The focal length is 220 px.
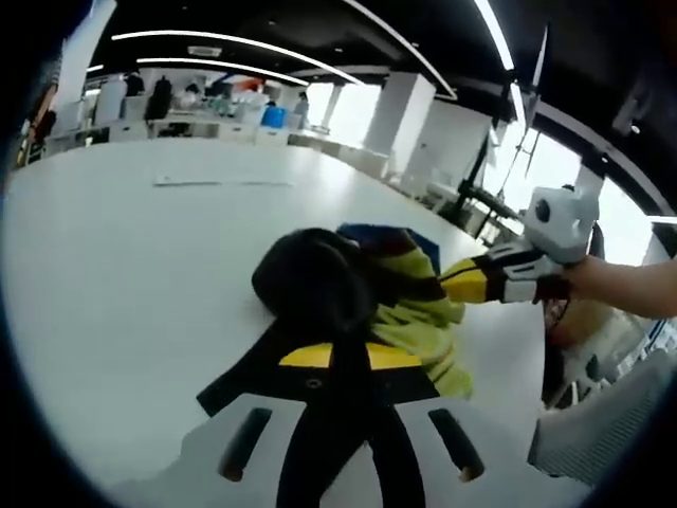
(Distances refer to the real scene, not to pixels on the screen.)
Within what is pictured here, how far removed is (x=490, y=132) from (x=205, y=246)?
867 millimetres

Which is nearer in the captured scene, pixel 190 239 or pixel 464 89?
pixel 190 239

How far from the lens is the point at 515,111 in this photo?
101.25 inches

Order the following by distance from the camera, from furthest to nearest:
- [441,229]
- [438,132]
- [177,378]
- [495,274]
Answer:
[438,132], [441,229], [495,274], [177,378]

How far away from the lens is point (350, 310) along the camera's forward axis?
0.414 ft

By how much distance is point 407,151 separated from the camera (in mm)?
3968

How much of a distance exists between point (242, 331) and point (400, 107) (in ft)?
14.32

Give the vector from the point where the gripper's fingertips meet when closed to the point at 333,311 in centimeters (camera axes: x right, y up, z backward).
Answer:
(-0.5, 1.5, -0.2)

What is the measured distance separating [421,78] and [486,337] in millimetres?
4510

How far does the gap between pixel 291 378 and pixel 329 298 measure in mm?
62

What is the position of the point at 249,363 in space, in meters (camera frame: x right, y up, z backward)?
(-0.061, -0.071, -0.117)

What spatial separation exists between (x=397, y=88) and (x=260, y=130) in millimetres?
2925

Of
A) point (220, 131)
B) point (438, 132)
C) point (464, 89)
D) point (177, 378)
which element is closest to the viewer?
point (177, 378)

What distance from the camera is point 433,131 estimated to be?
3976mm

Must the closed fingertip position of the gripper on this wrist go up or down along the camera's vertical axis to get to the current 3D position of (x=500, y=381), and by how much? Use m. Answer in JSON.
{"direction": "down", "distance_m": 0.082}

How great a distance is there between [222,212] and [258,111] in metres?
2.27

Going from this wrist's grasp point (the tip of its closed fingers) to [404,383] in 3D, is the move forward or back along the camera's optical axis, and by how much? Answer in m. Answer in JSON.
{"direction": "back", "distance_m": 0.052}

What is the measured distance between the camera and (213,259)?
19.0 centimetres

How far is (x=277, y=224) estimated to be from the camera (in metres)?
0.29

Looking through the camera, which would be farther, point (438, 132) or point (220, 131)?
point (438, 132)

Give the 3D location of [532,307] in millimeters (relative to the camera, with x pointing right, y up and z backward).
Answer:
(373, -115, -325)

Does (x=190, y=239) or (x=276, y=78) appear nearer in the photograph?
(x=190, y=239)

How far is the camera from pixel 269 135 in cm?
206.8

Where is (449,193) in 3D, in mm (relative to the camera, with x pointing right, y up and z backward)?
(988, 555, -1973)

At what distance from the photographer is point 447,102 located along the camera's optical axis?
12.027 ft

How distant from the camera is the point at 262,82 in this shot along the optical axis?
4347 millimetres

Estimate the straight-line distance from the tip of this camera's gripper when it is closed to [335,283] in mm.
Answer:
34
